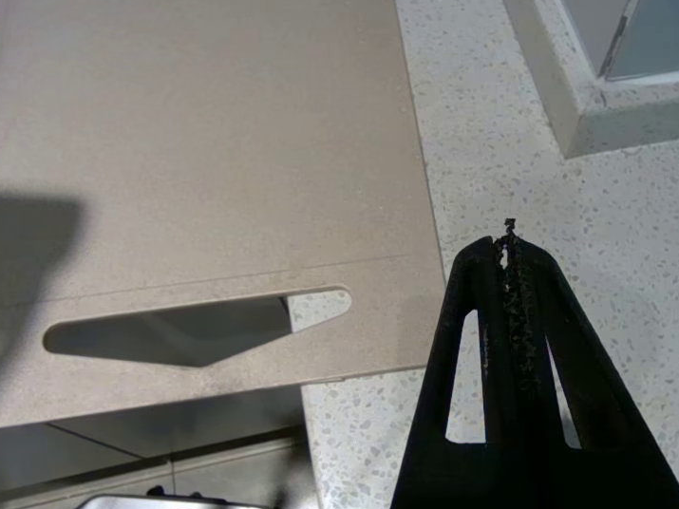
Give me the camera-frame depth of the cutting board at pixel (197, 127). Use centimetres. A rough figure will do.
36
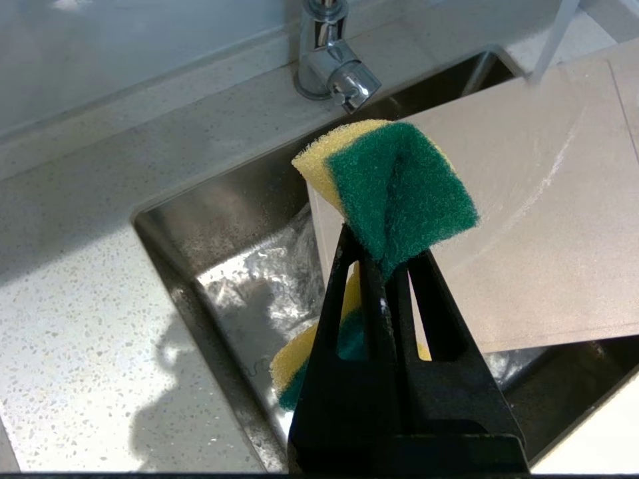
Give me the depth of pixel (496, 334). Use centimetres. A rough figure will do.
37
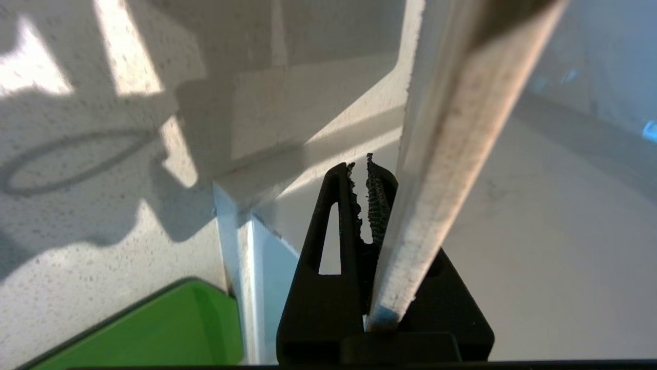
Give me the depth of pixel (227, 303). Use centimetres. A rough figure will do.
41
